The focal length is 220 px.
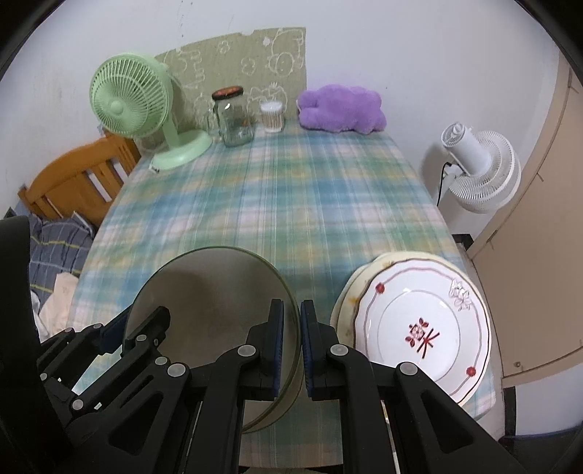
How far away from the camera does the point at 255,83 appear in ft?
1.509

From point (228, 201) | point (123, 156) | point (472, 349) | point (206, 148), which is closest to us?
point (472, 349)

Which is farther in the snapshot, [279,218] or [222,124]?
[222,124]

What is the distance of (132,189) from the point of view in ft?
1.410

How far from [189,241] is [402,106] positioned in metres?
0.664

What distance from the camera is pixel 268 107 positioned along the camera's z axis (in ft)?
1.508

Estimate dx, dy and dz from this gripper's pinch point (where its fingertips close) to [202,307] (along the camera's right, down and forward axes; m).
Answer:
(-0.069, 0.008, 0.030)

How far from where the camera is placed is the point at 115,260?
0.319 m

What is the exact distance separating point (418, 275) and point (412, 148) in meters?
0.607

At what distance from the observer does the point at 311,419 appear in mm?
192

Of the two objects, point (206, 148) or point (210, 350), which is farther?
point (206, 148)

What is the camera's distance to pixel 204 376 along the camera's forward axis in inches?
2.63

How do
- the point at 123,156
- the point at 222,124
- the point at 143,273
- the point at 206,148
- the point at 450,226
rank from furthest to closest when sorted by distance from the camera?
1. the point at 450,226
2. the point at 123,156
3. the point at 206,148
4. the point at 222,124
5. the point at 143,273

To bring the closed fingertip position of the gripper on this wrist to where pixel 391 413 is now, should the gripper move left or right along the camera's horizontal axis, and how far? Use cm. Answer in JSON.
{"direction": "right", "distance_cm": 3.5}

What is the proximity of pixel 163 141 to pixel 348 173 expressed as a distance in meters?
0.563

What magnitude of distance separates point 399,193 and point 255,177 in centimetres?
27.3

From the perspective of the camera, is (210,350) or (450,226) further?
(450,226)

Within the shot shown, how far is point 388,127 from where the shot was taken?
0.572 meters

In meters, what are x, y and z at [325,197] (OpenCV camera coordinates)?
(0.059, -0.087, 0.370)

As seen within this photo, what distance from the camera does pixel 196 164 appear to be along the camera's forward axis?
1.496ft

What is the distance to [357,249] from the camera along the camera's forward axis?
0.309 metres

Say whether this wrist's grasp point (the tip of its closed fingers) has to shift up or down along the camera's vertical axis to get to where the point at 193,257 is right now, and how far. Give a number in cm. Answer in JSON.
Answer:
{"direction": "up", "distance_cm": 3.0}

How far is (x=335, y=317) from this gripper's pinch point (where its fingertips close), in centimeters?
10.9

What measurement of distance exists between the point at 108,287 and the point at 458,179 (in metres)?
0.910

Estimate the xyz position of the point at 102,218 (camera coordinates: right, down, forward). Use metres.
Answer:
(-0.860, -0.142, 0.759)

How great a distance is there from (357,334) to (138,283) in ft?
1.046

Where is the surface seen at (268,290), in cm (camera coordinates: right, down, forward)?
(-1.4, 2.6, 14.2)
